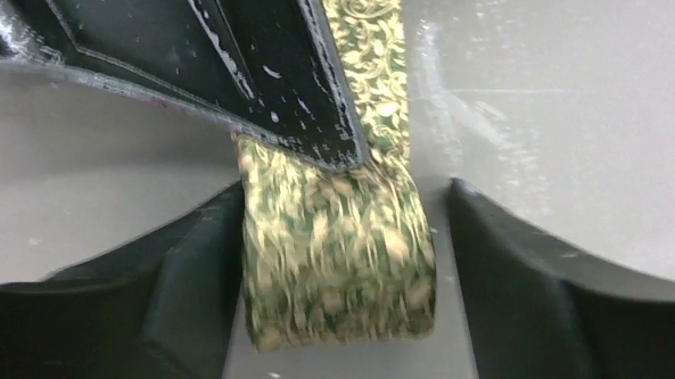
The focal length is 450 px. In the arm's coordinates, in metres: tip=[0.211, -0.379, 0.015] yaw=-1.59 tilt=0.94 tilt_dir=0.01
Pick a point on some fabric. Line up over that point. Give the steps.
Fabric: at (342, 271)
Going straight down, the gripper lands at: (349, 192)
Error right in the picture: about 0.001 m
Error up in the picture: about -0.018 m
Picture right, in the arm's axes = (cos(yaw), sin(yaw)) = (cos(-1.59), sin(-1.59)) = (-0.019, -1.000)
Picture up, in the arm's axes = (-sin(yaw), cos(yaw)) = (1.000, -0.019)
Move = error right * picture right + error up * picture up = 0.001 * (-0.019, -1.000) + (-0.018) * (1.000, -0.019) = (-0.018, -0.001) m
Goal = tip + move = (0.211, -0.379) + (-0.018, -0.001) = (0.193, -0.380) m
Distance to move = sqrt((-0.018)^2 + (-0.001)^2) = 0.018 m
Lined up already (within 0.02 m)? 0.018 < 0.02, so yes
